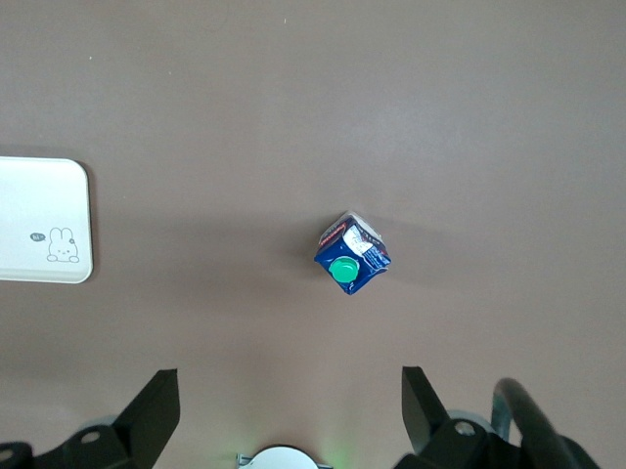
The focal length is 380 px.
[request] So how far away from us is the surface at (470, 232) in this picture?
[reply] about 62 centimeters
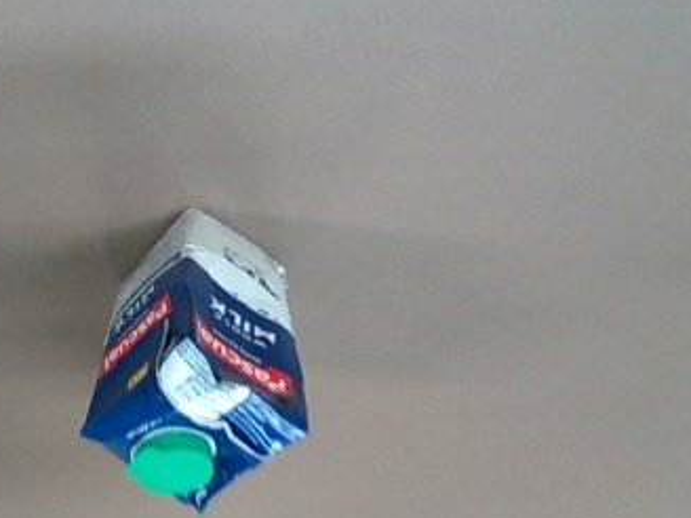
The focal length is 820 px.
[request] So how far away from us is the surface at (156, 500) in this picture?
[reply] about 54 centimeters
